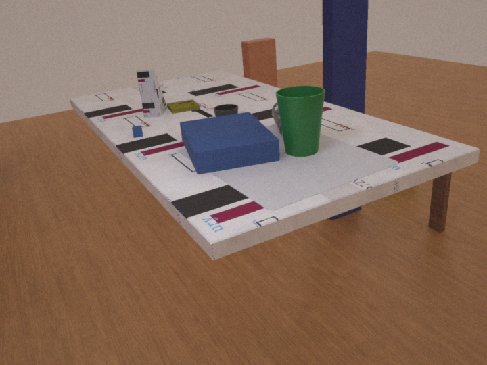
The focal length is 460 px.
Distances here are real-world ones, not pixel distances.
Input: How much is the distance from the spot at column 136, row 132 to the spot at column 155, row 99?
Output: About 159 millimeters.
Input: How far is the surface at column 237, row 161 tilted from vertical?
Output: About 0 deg.
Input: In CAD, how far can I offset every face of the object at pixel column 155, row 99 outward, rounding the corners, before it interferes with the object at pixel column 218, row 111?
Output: About 139 millimeters.
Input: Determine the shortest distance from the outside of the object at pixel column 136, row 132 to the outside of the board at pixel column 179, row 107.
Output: About 157 millimeters.
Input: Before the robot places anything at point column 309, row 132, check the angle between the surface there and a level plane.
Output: About 83 deg.
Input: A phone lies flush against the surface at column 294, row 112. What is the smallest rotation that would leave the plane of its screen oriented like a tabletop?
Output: About 83 deg.
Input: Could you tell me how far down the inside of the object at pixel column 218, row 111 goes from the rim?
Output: About 17 millimeters.
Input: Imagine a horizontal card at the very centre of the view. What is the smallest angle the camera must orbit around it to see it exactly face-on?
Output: About 65 deg.
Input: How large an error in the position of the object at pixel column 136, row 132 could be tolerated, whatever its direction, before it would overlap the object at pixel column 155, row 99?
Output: About 131 millimeters.
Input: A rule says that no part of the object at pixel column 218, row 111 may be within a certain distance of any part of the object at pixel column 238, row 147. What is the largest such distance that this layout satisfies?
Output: About 105 millimeters.
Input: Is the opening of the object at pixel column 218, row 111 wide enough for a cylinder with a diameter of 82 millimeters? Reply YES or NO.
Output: NO.
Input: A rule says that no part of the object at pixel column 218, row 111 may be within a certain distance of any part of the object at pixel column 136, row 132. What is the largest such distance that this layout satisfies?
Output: About 179 millimeters.
